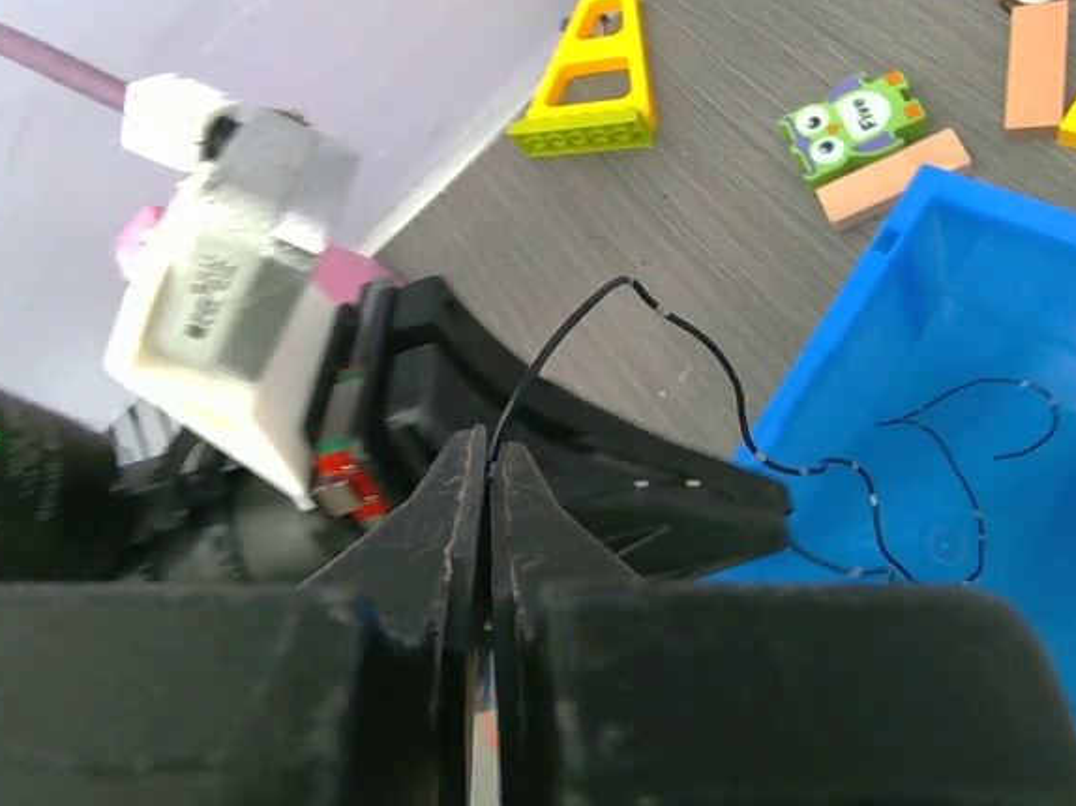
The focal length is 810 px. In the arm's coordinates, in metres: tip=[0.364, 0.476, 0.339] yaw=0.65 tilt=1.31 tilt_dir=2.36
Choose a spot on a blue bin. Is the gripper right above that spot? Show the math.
Blue bin: at (1003, 289)
Where the gripper would land: (622, 519)
Error right in the image ≈ 0.117 m
Error up in the image ≈ 0.127 m
Image right, in the arm's axes = (cos(yaw), sin(yaw)) = (cos(0.65), sin(0.65)) = (0.796, 0.605)
Image up, in the arm's axes = (-sin(yaw), cos(yaw)) = (-0.605, 0.796)
Move = error right * image right + error up * image up = 0.117 * (0.796, 0.605) + 0.127 * (-0.605, 0.796) = (0.016, 0.172) m
Goal = tip + move = (0.364, 0.476) + (0.016, 0.172) = (0.380, 0.648) m
Distance to move = sqrt(0.016^2 + 0.172^2) = 0.173 m
Lined up (within 0.02 m)? 0.173 >= 0.02, so no
